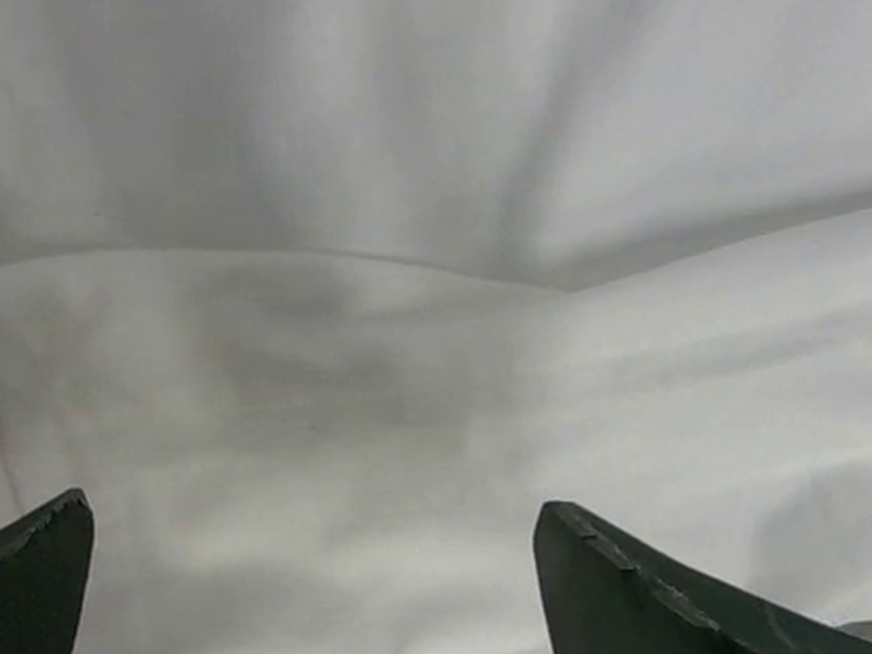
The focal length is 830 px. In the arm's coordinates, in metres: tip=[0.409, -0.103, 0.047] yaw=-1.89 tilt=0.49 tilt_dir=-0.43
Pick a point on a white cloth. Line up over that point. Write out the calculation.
White cloth: at (333, 233)
Where the gripper would land: (313, 453)
Gap right in the picture ≈ 0.004 m
Gap up in the picture ≈ 0.046 m
Picture right, in the arm's axes = (cos(yaw), sin(yaw)) = (cos(-1.89), sin(-1.89)) = (-0.314, -0.949)
Picture up, in the arm's axes = (-sin(yaw), cos(yaw)) = (0.949, -0.314)
Move = gap right × picture right + gap up × picture up = 0.004 × (-0.314, -0.949) + 0.046 × (0.949, -0.314) = (0.042, -0.018) m
New position = tip + move = (0.409, -0.103) + (0.042, -0.018) = (0.451, -0.121) m
Length of the move = √(0.042² + (-0.018)²) = 0.046 m
Lined up before moving (within 0.02 m)? 0.046 ≥ 0.02, so no
